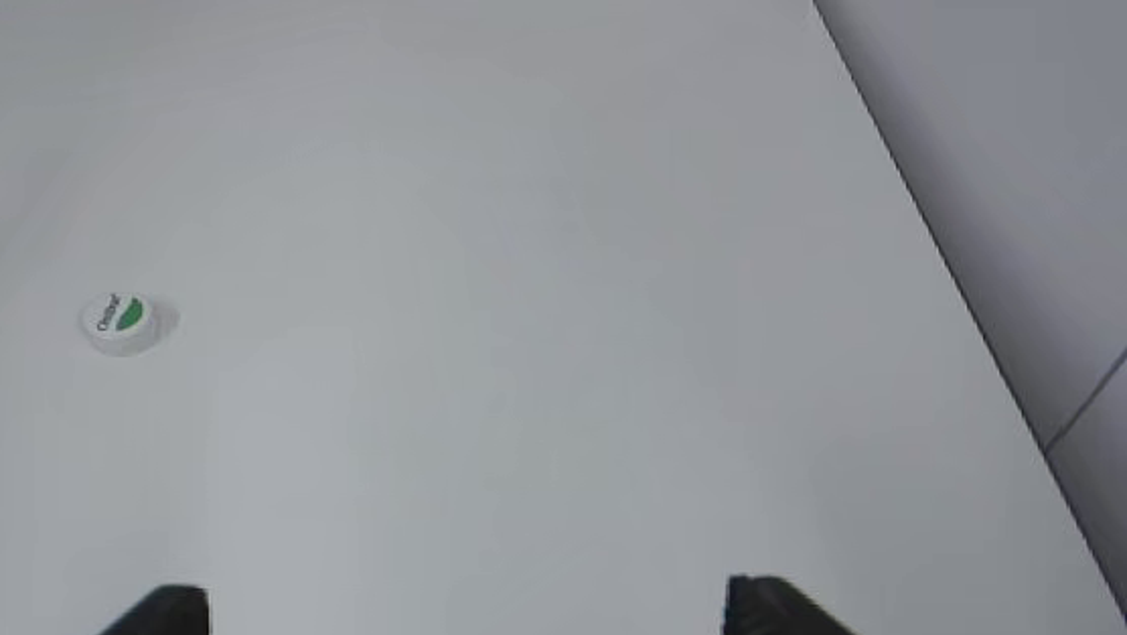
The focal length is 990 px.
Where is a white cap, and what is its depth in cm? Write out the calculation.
Position in the image: (120, 323)
Endpoints: (80, 323), (157, 323)
Apparent size = 157 − 80 = 77 px
True size ≈ 3.3 cm
Depth = focal length × true size ÷ apparent size = 990 × 3.3 ÷ 77 = 42.4 cm
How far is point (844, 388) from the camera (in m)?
0.45
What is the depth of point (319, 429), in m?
0.42
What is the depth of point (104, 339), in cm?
43.8
